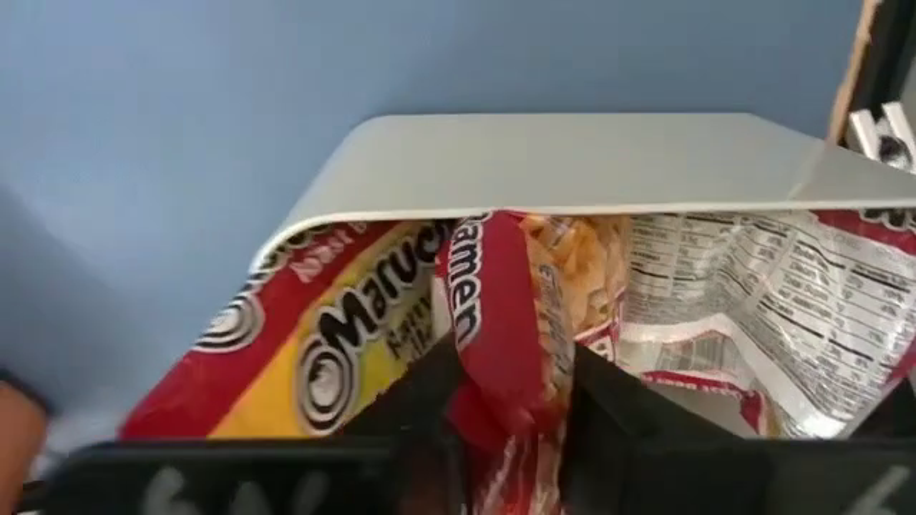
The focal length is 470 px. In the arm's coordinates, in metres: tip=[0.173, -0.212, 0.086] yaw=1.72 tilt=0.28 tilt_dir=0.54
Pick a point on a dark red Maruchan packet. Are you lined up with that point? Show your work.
Dark red Maruchan packet: pixel (497, 273)
Spot straight below the gripper: (464, 182)
Gap right in the image: about -0.005 m, ignoring height (the point only appears right of the landing spot because of the viewpoint)
Gap up in the image: about 0.030 m, ignoring height (the point only appears below the landing spot because of the viewpoint)
Image right, in the arm's axes = (cos(yaw), sin(yaw)) = (cos(1.72), sin(1.72)) = (-0.149, 0.989)
Image up, in the arm's axes = (-sin(yaw), cos(yaw)) = (-0.989, -0.149)
Move = gap right * image right + gap up * image up = -0.005 * (-0.149, 0.989) + 0.030 * (-0.989, -0.149) = (-0.029, -0.009) m
Goal = tip + move = (0.173, -0.212) + (-0.029, -0.009) = (0.144, -0.221) m
Length of the move = sqrt((-0.029)^2 + (-0.009)^2) = 0.030 m
Lined up (within 0.02 m)? 0.030 >= 0.02, so no
